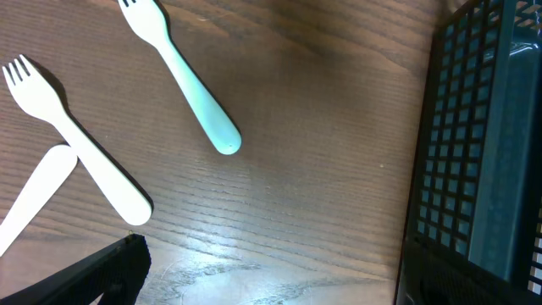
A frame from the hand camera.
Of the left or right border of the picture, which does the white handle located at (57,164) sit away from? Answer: right
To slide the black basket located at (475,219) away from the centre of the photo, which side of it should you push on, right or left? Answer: left
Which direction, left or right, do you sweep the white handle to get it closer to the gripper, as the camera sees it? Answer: right
